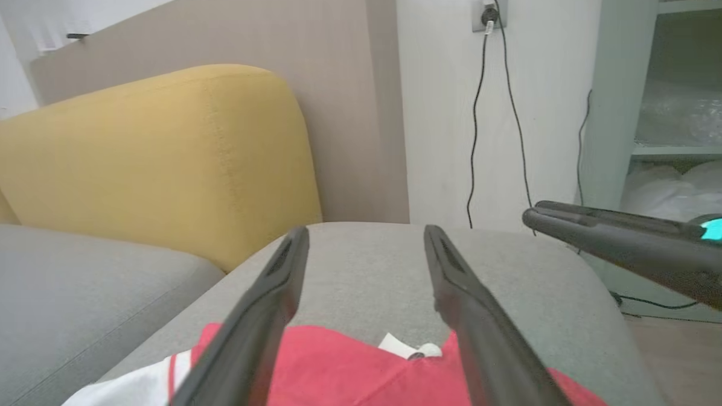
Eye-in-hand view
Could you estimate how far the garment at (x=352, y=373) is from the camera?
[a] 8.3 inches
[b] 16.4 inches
a
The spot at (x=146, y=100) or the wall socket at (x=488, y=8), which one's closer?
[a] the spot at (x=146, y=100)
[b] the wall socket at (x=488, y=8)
a
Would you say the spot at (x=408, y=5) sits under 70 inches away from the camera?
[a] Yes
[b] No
a
